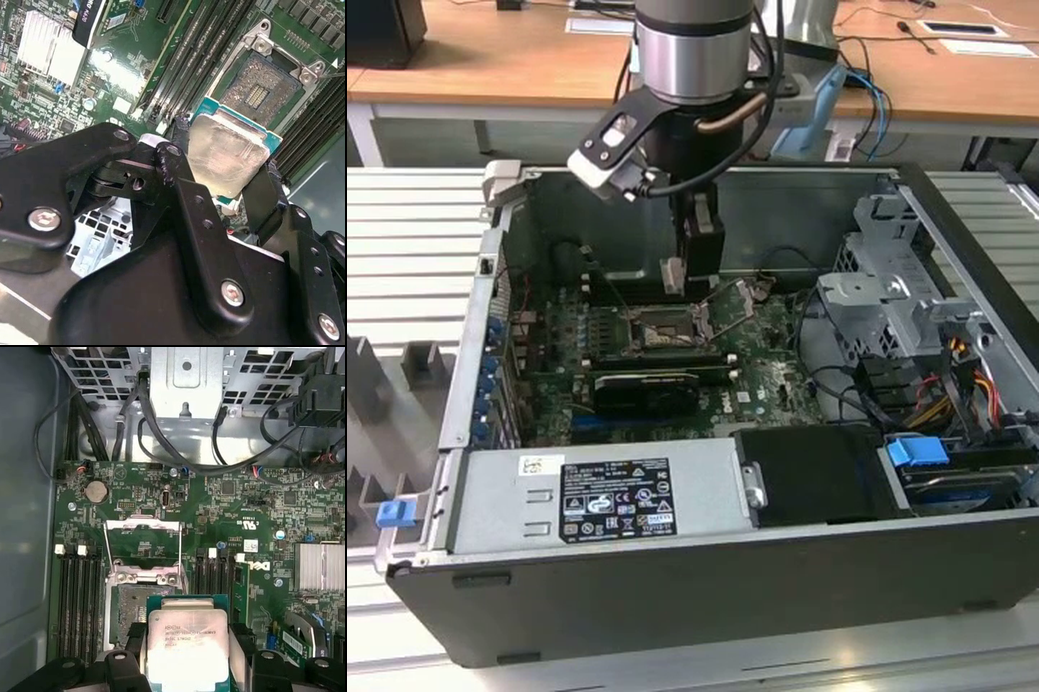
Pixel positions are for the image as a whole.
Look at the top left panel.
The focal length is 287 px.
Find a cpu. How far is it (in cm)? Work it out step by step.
Pixel: (227, 160)
Edges: (189, 130), (255, 172)
Size in the image = √((255 − 189)² + (172 − 130)²) = 78 px
Actual size ≈ 4.2 cm
Distance from the camera = focal length × actual size / size in the image = 287 × 4.2 / 78 = 15.5 cm
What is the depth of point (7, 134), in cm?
26.1
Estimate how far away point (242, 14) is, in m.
0.21
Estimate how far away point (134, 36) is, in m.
0.22
